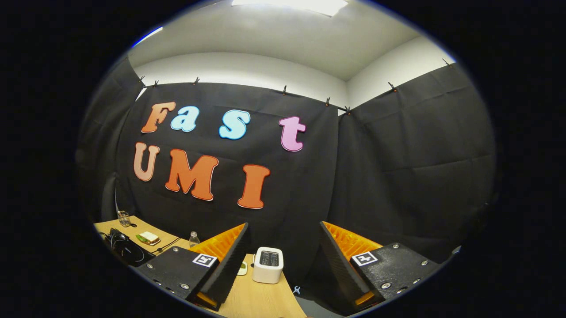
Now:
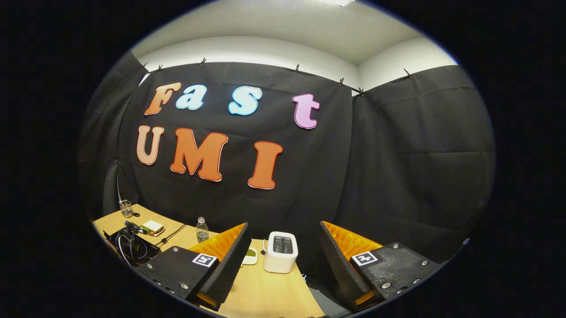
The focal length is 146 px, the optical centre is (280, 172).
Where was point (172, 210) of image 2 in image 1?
[166, 223]
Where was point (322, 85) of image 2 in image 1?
[309, 107]
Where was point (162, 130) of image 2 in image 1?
[157, 149]
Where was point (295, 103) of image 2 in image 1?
[282, 127]
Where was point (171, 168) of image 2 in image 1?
[166, 185]
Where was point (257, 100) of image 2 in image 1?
[246, 124]
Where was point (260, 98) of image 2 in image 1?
[249, 122]
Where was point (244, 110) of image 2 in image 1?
[234, 134]
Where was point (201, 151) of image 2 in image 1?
[194, 172]
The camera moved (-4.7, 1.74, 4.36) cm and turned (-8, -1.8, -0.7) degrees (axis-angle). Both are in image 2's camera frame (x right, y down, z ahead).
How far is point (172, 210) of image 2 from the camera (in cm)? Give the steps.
Same point in image 1: (166, 223)
Lens distortion: too large to triangulate
Estimated depth: about 71.1 cm
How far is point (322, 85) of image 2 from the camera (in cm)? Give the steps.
Same point in image 1: (309, 107)
Lens distortion: too large to triangulate
Estimated depth: about 78.5 cm
